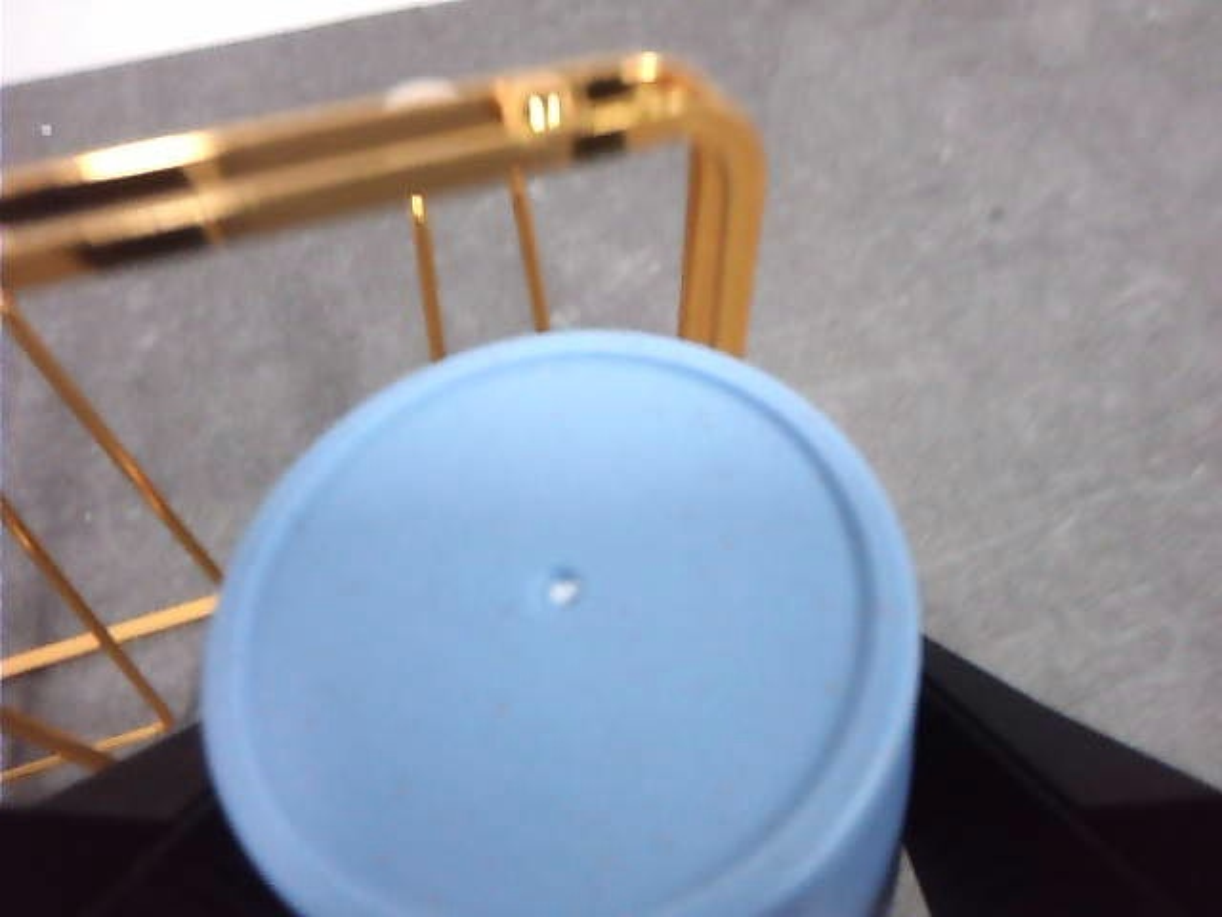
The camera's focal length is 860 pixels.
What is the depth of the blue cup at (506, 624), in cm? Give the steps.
True size ≈ 6.0 cm
Edges: (214, 624), (917, 624)
Size in the image = 917 − 214 = 703 px
Depth = focal length × true size ÷ size in the image = 860 × 6.0 ÷ 703 = 7.3 cm
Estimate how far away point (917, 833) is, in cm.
11.2
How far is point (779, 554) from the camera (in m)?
0.076
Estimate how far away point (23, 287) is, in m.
0.099
